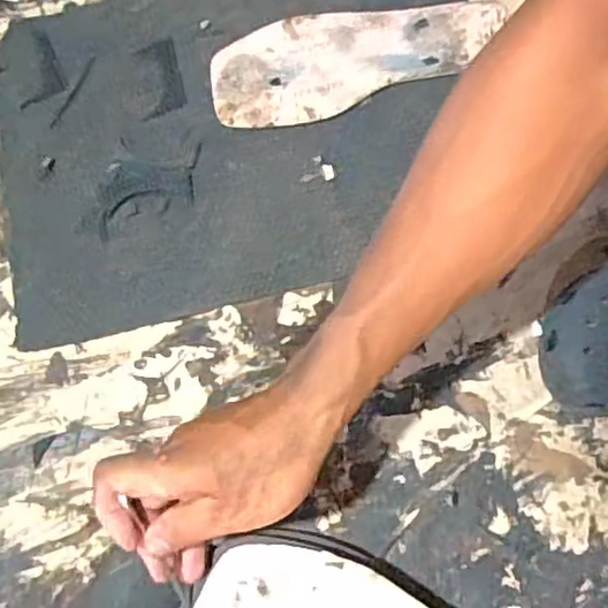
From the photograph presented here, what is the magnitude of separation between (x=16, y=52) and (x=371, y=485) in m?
0.455

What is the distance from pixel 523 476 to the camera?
19.26 inches

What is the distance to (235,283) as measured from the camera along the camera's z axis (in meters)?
0.535

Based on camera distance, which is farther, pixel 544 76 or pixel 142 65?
pixel 142 65

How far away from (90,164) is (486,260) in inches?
13.45

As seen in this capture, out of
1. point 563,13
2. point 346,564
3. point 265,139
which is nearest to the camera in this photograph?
point 563,13

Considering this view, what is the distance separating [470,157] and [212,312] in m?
0.258

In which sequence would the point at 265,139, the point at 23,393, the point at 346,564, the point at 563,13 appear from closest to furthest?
the point at 563,13 → the point at 346,564 → the point at 23,393 → the point at 265,139

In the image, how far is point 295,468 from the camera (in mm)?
375

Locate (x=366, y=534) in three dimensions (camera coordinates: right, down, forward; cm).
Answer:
(4.3, 15.7, 48.0)

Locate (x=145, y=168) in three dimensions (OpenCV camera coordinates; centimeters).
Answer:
(-12.4, -10.6, 55.6)

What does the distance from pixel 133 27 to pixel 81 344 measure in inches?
10.78

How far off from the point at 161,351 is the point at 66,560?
154mm

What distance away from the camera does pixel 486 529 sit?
47.9 centimetres

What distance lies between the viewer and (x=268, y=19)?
59.5 centimetres

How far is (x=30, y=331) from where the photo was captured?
523 mm

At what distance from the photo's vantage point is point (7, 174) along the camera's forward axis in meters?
0.557

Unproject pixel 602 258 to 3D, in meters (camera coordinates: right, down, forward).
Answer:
(0.227, -0.034, 0.534)

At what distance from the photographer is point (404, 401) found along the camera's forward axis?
512 millimetres

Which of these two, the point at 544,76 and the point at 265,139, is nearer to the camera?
the point at 544,76

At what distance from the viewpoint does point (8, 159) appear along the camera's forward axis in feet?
1.838

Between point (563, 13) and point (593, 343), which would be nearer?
point (563, 13)

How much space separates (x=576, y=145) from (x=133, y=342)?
0.338 metres
